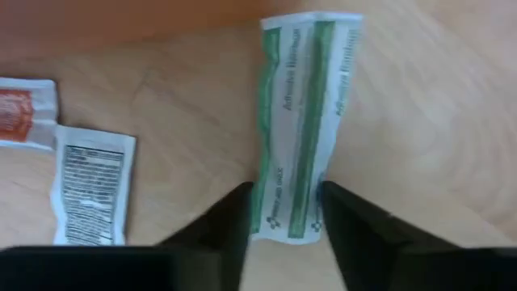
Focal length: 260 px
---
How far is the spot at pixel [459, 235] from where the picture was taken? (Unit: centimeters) ~10.8cm
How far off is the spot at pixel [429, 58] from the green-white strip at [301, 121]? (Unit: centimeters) ~5.3cm
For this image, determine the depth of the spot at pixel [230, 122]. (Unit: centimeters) ~10.2cm
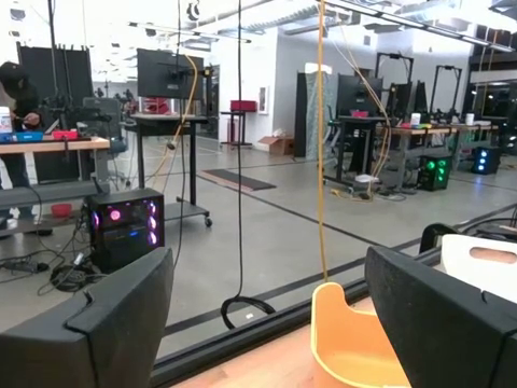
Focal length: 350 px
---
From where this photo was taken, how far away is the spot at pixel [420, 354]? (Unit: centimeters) ~8.1cm
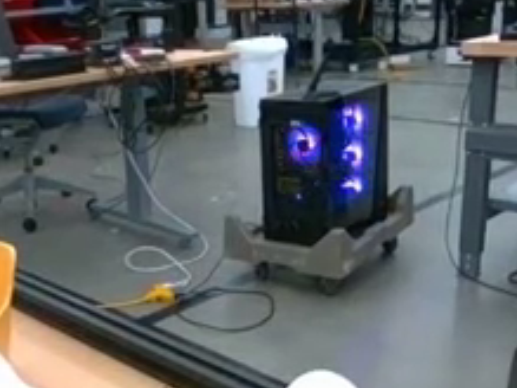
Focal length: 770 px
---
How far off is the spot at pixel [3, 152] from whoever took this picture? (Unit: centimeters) ~455.6cm
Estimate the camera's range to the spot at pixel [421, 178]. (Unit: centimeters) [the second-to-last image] ~375.6cm
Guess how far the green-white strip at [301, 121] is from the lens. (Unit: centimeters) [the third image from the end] ~9.8cm
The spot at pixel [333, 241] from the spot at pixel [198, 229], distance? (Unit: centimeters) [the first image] ~4.9cm
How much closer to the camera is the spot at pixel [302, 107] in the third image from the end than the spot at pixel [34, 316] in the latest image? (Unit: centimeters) 55.6cm
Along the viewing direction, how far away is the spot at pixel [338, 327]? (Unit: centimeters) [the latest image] ~253.0cm
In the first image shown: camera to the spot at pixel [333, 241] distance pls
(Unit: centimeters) ~9.0cm
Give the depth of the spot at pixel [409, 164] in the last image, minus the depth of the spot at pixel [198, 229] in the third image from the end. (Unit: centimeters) 405.1cm
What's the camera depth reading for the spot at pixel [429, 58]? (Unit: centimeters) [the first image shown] ~9.6cm
